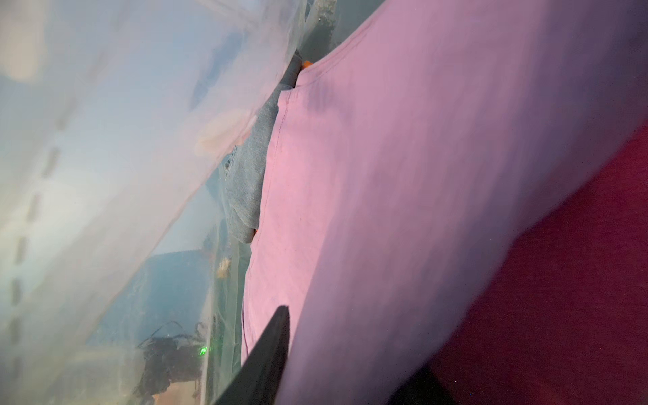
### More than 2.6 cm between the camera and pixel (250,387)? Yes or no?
Yes

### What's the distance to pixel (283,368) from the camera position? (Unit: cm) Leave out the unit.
7.5

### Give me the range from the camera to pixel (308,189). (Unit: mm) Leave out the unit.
155

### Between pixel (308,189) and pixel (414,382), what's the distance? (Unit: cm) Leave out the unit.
11.0

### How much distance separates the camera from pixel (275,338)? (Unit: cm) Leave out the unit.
7.7

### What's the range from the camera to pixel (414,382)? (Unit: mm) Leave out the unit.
67

